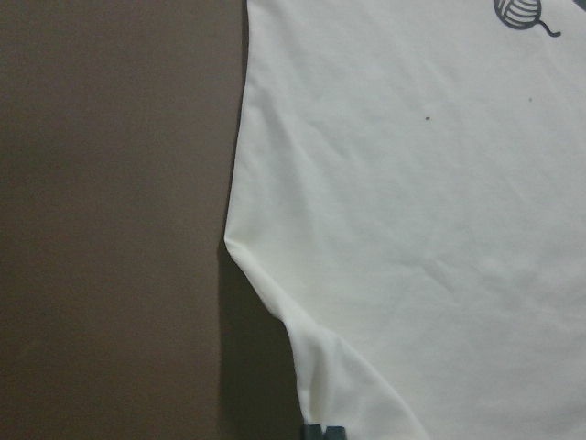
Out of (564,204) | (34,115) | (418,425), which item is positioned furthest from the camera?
(564,204)

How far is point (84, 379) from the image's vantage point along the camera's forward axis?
172 mm

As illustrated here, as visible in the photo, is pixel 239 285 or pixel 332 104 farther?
pixel 332 104

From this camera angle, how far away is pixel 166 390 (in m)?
0.176

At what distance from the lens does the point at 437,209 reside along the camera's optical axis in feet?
0.711

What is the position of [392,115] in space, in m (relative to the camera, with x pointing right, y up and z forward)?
(0.052, 0.056, 0.224)

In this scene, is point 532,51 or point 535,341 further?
point 532,51

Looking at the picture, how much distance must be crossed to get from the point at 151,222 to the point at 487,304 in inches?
6.51

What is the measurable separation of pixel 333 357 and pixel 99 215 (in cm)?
11.7

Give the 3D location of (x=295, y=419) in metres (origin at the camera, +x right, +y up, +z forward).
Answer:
(0.001, -0.085, 0.183)

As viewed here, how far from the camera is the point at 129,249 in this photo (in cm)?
18.6

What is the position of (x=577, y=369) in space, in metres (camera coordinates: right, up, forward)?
(0.142, -0.073, 0.211)

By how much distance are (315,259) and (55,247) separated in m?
0.113

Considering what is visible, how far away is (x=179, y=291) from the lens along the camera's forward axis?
0.186 m

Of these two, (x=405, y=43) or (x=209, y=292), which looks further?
(x=405, y=43)

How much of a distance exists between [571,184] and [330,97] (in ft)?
0.469

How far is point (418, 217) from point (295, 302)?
8.0cm

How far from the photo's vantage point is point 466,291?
21.0 cm

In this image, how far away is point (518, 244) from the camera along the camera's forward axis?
221 mm

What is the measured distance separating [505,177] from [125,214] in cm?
19.4

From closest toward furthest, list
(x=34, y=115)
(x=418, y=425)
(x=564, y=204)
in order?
(x=418, y=425)
(x=34, y=115)
(x=564, y=204)

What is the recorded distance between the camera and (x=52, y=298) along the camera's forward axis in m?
0.176

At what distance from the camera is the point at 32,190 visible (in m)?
0.184
